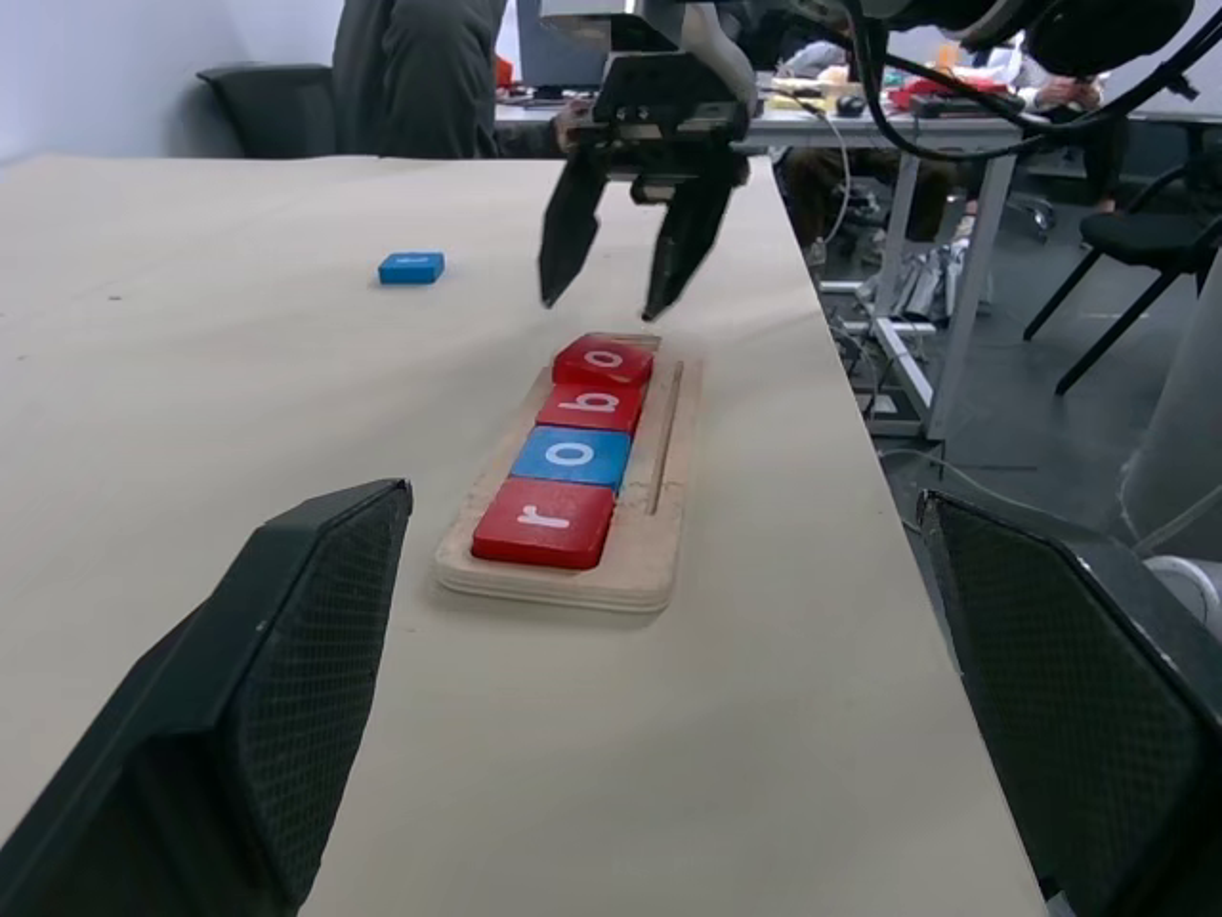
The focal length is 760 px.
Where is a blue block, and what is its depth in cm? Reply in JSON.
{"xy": [558, 453], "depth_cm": 21.7}
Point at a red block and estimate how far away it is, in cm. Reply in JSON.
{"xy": [541, 524], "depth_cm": 18.6}
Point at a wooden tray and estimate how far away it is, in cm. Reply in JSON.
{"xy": [634, 577], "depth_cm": 17.6}
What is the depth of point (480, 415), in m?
0.27
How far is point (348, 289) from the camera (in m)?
0.39
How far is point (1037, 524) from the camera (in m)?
0.08
